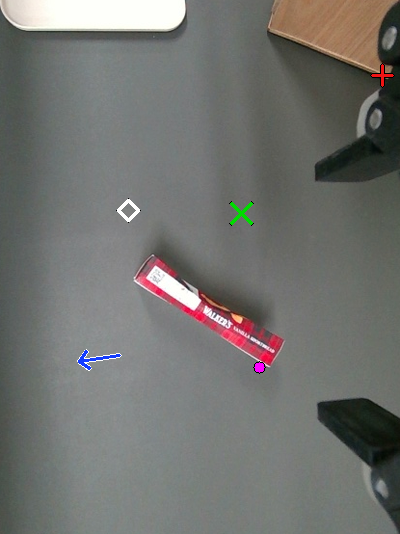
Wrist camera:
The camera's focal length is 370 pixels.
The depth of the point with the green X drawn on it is 57.7 cm.
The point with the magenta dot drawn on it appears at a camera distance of 57.9 cm.
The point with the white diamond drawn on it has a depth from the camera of 54.9 cm.
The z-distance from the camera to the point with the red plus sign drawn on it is 63.0 cm.
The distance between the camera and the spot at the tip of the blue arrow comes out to 53.5 cm.
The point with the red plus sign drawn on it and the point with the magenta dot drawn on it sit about 52.9 cm from each other.
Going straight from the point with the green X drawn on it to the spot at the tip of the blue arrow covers 32.4 cm.
